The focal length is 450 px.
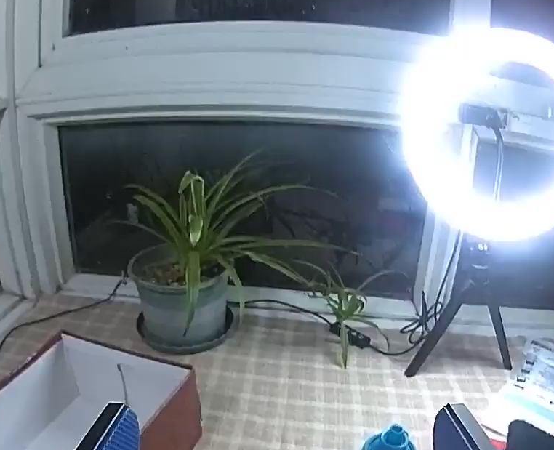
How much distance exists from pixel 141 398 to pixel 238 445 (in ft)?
0.406

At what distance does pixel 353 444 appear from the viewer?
45.2cm

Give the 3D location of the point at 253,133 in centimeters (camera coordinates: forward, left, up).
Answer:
(67.1, 3.6, 13.9)

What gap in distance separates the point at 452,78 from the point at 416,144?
8.8 cm

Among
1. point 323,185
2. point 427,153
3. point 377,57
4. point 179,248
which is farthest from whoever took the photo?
point 323,185

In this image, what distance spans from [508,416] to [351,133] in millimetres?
450

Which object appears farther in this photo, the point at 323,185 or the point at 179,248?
the point at 323,185

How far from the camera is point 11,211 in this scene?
0.671 meters

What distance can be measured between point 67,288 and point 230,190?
0.370 m

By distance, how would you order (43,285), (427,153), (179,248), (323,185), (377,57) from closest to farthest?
(427,153)
(377,57)
(179,248)
(323,185)
(43,285)

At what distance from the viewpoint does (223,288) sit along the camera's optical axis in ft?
2.027

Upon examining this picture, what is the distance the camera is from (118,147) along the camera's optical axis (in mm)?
705

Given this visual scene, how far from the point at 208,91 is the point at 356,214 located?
0.958 feet

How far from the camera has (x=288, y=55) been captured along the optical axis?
0.576 m

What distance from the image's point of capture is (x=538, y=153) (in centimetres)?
58.9

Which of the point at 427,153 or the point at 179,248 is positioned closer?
the point at 427,153

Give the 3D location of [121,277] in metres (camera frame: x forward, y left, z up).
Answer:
(0.781, 0.285, -0.090)

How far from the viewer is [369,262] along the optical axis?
0.718 m

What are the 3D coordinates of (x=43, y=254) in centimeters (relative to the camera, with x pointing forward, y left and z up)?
(73.0, 42.0, -4.1)

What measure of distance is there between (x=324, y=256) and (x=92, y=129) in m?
0.441

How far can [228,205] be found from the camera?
666mm

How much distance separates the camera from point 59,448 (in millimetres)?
416

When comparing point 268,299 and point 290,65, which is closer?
point 290,65
